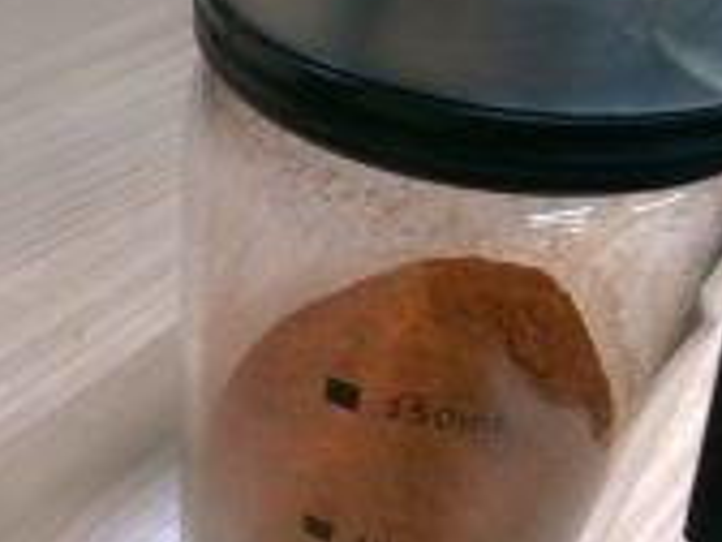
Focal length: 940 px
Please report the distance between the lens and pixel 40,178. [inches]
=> It's roughly 11.7 inches from the lens.
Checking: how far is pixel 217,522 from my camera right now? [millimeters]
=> Maybe 159 millimeters.
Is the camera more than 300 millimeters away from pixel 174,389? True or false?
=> false
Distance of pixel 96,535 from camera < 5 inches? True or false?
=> false
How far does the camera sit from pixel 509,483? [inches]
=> Approximately 5.2 inches.
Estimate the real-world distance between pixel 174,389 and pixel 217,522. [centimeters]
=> Approximately 7.6 centimeters.
